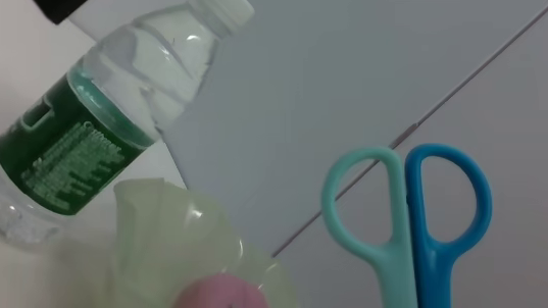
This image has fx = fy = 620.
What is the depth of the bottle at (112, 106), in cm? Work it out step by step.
Physical size ≈ 5.7 cm
Edges: (74, 65), (149, 145)
Apparent size = sqrt((149 - 74)^2 + (145 - 65)^2) = 110 px
Depth = focal length * physical size / apparent size = 620 * 5.7 / 110 = 32.1 cm
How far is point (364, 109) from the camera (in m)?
0.558
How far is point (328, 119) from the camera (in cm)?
57.7
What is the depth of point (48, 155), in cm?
31.2
